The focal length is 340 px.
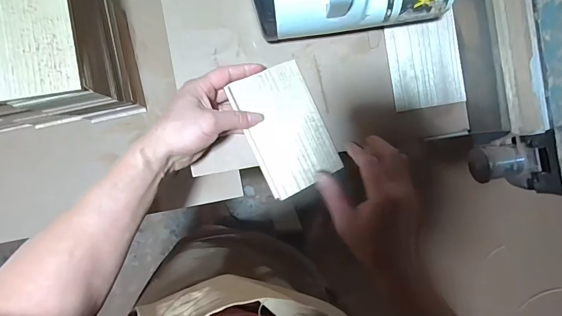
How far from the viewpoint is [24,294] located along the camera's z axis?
28.7cm

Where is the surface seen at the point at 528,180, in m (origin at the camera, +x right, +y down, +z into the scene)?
(0.372, 0.034, 0.513)

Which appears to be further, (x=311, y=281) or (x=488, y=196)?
(x=488, y=196)

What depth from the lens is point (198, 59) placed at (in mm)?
472

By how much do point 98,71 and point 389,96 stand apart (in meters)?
0.392

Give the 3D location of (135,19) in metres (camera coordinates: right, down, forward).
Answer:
(-0.258, -0.247, 0.606)

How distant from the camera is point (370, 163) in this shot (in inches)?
15.38

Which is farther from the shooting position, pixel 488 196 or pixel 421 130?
pixel 488 196

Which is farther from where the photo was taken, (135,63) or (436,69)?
(135,63)

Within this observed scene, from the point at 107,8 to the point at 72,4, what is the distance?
122mm

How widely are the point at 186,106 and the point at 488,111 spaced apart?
1.205 feet

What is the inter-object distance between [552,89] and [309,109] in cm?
30.8

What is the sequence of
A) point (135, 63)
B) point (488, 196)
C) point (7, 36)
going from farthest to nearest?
1. point (488, 196)
2. point (135, 63)
3. point (7, 36)

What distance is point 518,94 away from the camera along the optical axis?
402 mm

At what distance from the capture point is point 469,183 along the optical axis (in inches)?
75.04

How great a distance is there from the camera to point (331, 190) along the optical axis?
0.393 metres

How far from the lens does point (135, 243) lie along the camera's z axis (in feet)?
4.333

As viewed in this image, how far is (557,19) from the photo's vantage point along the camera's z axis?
0.430 m

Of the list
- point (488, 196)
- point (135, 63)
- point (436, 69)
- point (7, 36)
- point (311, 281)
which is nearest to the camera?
point (7, 36)

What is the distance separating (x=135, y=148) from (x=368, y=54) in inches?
12.71

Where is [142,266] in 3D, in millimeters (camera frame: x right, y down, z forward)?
(-546, 428, 1343)

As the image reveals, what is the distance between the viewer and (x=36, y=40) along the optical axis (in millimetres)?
401

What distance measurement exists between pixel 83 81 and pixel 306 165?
291 mm
